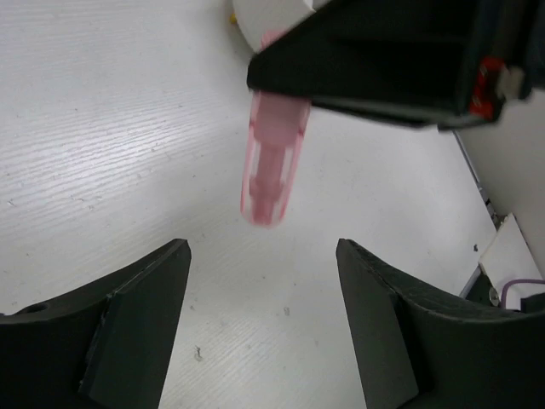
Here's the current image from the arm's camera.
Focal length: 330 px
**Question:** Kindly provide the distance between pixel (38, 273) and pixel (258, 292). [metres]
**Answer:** 0.164 metres.

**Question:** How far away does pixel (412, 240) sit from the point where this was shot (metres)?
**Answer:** 0.444 metres.

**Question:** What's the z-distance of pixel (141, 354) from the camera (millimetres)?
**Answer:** 99 millimetres.

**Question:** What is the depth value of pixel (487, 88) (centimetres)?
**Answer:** 10.8 centimetres.

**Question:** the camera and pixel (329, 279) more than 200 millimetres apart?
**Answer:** Yep.

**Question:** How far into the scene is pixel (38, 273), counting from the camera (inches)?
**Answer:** 8.2 inches.

